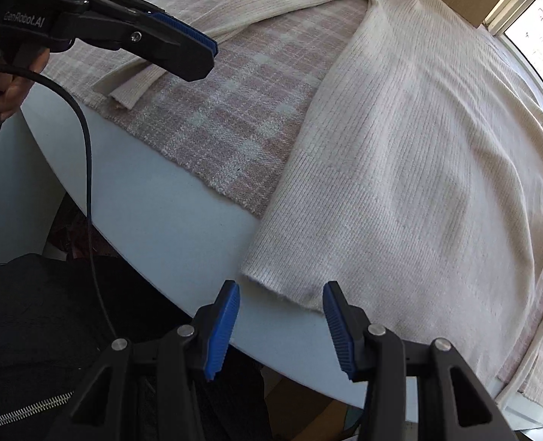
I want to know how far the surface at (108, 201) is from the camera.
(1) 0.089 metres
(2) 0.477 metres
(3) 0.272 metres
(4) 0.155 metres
4

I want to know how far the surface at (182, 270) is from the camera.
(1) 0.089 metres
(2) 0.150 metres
2

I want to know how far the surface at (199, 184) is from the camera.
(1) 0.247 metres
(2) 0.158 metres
2

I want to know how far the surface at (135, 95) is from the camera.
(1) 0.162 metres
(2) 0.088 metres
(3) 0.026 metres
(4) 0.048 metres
1

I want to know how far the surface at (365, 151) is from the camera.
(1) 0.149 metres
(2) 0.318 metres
1

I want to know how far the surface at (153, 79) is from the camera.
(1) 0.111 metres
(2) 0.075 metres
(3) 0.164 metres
3

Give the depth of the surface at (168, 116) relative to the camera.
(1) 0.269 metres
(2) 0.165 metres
2

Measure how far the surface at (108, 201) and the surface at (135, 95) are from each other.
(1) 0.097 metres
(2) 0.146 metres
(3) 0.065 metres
1

